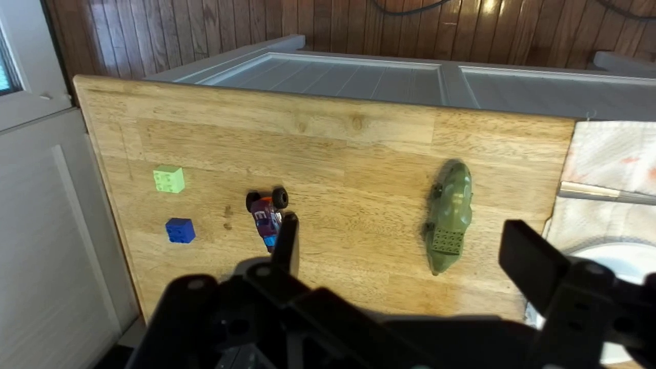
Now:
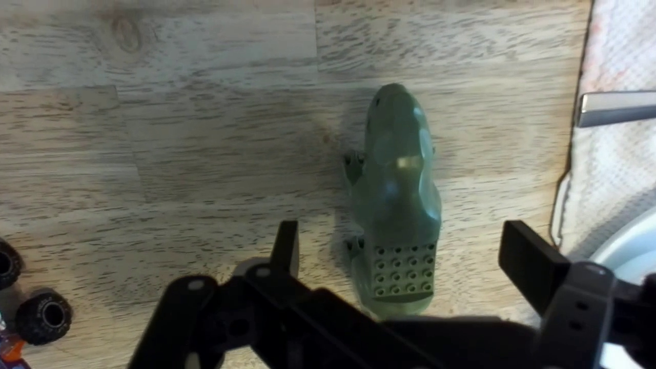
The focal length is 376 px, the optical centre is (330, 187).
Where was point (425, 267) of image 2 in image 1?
[457, 242]
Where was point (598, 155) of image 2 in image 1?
[567, 212]
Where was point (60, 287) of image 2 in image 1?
[297, 212]
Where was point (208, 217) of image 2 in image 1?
[367, 198]
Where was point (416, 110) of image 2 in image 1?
[465, 179]
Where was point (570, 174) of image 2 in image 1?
[551, 218]
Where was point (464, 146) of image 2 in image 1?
[494, 192]
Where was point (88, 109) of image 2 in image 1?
[333, 146]
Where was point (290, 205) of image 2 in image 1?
[404, 201]
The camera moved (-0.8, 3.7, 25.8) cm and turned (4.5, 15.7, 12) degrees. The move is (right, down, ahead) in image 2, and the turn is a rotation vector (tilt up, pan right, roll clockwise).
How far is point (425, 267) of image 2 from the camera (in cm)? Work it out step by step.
Match in image 1: (457, 242)
Lens distortion: small
Without the rotation = (457, 242) rotated by (-4.5, -15.7, -12) degrees = (362, 253)
Shift in x = 362 − 425 = -63 px
Pixels from centre = 362 − 330 = 32 px
Depth = (focal length × move right − pixels from centre × move ahead) / shift = (376 × (-0.8) − 32 × 25.8) / (-63) = (-300.8 − 825.6) / (-63) = -1126.4 / (-63) = 17.9 cm
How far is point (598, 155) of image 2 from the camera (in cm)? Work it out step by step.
Match in image 1: (567, 212)
Lens distortion: small
Without the rotation = (567, 212) rotated by (-4.5, -15.7, -12) degrees = (445, 203)
Shift in x = 445 − 598 = -153 px
Pixels from centre = 445 − 330 = 115 px
Depth = (focal length × move right − pixels from centre × move ahead) / shift = (376 × (-0.8) − 115 × 25.8) / (-153) = (-300.8 − 2967) / (-153) = -3267.8 / (-153) = 21.4 cm
